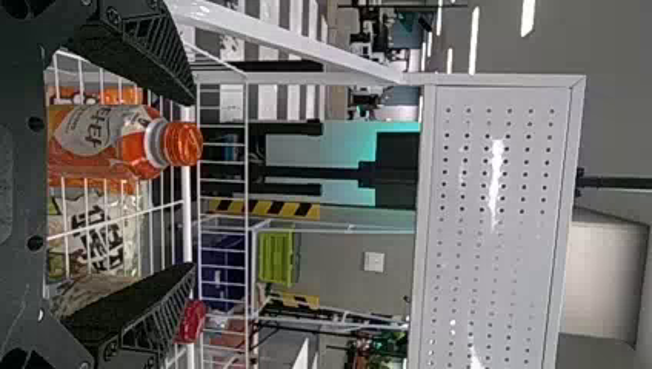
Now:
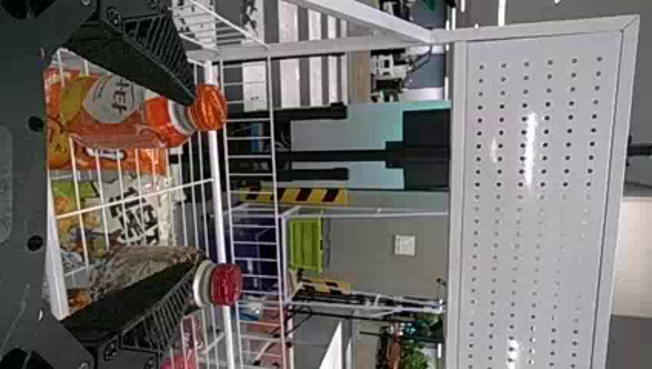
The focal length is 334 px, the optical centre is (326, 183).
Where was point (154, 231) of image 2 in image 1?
[118, 251]
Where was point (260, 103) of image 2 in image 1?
[236, 113]
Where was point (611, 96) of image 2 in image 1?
[561, 145]
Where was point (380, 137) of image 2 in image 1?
[354, 156]
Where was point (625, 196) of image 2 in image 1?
[576, 222]
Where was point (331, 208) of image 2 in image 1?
[302, 222]
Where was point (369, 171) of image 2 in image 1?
[342, 188]
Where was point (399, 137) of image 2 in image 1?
[372, 157]
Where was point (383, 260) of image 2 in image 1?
[352, 276]
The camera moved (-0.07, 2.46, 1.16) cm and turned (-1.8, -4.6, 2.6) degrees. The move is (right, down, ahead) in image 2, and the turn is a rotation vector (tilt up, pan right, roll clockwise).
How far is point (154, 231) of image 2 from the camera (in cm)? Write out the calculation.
Match in image 1: (118, 251)
Lens distortion: small
Without the rotation = (118, 251) rotated by (1.8, 4.6, -2.6) degrees = (157, 246)
Parallax in y = 246 - 231 = 15 px
Pixels from centre = 246 - 183 = 63 px
Depth = (focal length × move down - pixels from centre × move ahead) / parallax = (334 × 2.46 - 63 × 1.16) / 15 = (821.64 - 73.08) / 15 = 748.56 / 15 = 49.9 cm
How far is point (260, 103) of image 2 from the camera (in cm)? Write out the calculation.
Match in image 1: (236, 113)
Lens distortion: small
Without the rotation = (236, 113) rotated by (1.8, 4.6, -2.6) degrees = (260, 107)
Parallax in y = 107 - 103 = 4 px, too small to triangulate
Depth ≈ 201.2 cm
